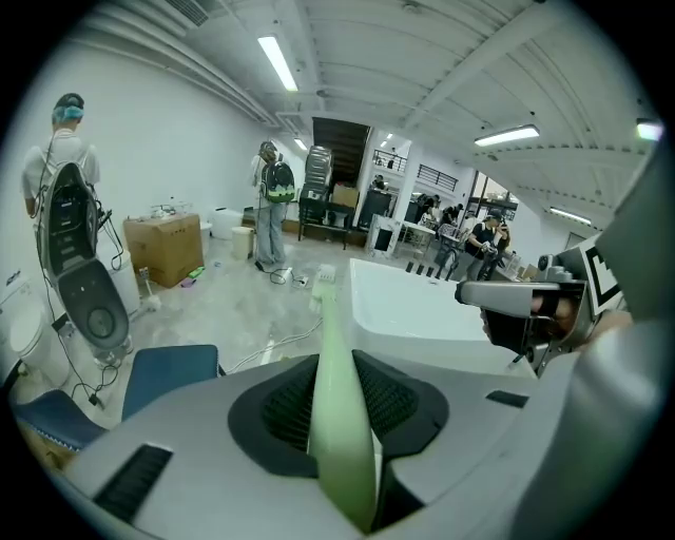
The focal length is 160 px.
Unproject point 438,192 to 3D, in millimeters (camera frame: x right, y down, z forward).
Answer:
(5545, -4318, 7431)

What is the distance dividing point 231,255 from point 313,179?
2.309 meters

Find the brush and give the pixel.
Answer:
(334,358)

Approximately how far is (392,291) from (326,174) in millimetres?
2991

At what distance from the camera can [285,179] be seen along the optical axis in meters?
1.456

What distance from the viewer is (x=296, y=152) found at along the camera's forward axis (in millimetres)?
5131

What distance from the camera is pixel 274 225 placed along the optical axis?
1.858 meters

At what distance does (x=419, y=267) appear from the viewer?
1.217 meters

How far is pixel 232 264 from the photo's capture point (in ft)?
5.977

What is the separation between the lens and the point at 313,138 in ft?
10.760

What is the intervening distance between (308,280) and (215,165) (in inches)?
101.83

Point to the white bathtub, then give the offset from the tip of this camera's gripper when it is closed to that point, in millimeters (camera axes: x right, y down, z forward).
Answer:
(411, 306), offset (614, 245, 1138)

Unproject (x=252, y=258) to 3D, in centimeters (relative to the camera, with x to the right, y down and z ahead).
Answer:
(-116.7, -16.3, 204.7)

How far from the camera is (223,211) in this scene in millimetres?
2308

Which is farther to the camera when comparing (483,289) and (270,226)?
(270,226)

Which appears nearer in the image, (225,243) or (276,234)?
(276,234)

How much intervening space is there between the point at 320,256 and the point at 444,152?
12.069 feet

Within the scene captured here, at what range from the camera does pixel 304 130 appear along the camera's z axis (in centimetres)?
352.2

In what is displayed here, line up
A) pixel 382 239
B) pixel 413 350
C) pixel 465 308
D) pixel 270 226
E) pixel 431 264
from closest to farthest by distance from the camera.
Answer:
pixel 413 350, pixel 465 308, pixel 270 226, pixel 382 239, pixel 431 264
